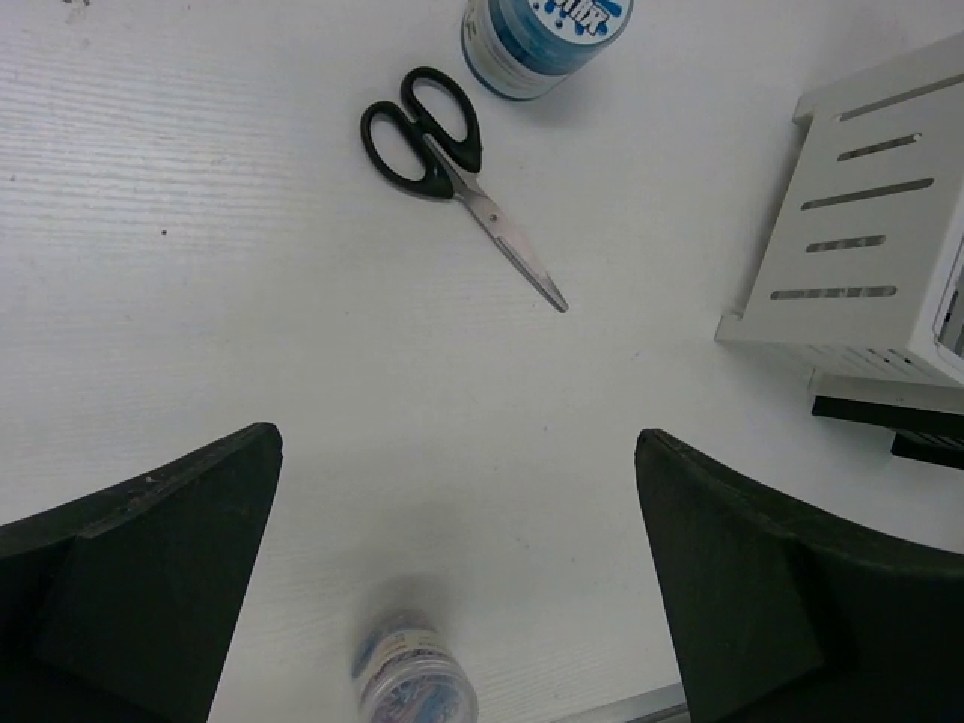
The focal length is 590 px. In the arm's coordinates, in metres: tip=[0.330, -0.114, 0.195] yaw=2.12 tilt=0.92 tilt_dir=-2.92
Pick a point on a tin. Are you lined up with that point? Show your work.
Tin: pixel (539, 27)
Spot straight below the gripper: (335, 393)
Error right in the image ≈ 0.080 m
Error up in the image ≈ 0.171 m
Image right, in the arm's axes = (cos(yaw), sin(yaw)) = (cos(2.12), sin(2.12)) = (-0.522, 0.853)
Image up, in the arm's axes = (-sin(yaw), cos(yaw)) = (-0.853, -0.522)
Move = error right × image right + error up × image up = 0.080 × (-0.522, 0.853) + 0.171 × (-0.853, -0.522) = (-0.188, -0.021) m
Target = tip + move = (0.330, -0.114) + (-0.188, -0.021) = (0.142, -0.135) m
Length of the move = √((-0.188)² + (-0.021)²) = 0.189 m
Lined up (within 0.02 m)? 0.189 ≥ 0.02, so no
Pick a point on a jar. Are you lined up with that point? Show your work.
Jar: pixel (410, 681)
Spot straight below the gripper: (335, 393)
Error right in the image ≈ 0.029 m
Error up in the image ≈ -0.141 m
Image right, in the arm's axes = (cos(yaw), sin(yaw)) = (cos(2.12), sin(2.12)) = (-0.522, 0.853)
Image up, in the arm's axes = (-sin(yaw), cos(yaw)) = (-0.853, -0.522)
Move = error right × image right + error up × image up = 0.029 × (-0.522, 0.853) + (-0.141) × (-0.853, -0.522) = (0.105, 0.098) m
Target = tip + move = (0.330, -0.114) + (0.105, 0.098) = (0.435, -0.016) m
Length of the move = √(0.105² + 0.098²) = 0.144 m
Lined up (within 0.02 m)? 0.144 ≥ 0.02, so no
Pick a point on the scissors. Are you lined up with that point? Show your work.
Scissors: pixel (452, 166)
Spot straight below the gripper: (335, 393)
Error right in the image ≈ 0.062 m
Error up in the image ≈ 0.124 m
Image right, in the arm's axes = (cos(yaw), sin(yaw)) = (cos(2.12), sin(2.12)) = (-0.522, 0.853)
Image up, in the arm's axes = (-sin(yaw), cos(yaw)) = (-0.853, -0.522)
Move = error right × image right + error up × image up = 0.062 × (-0.522, 0.853) + 0.124 × (-0.853, -0.522) = (-0.138, -0.012) m
Target = tip + move = (0.330, -0.114) + (-0.138, -0.012) = (0.192, -0.126) m
Length of the move = √((-0.138)² + (-0.012)²) = 0.139 m
Lined up (within 0.02 m)? 0.139 ≥ 0.02, so no
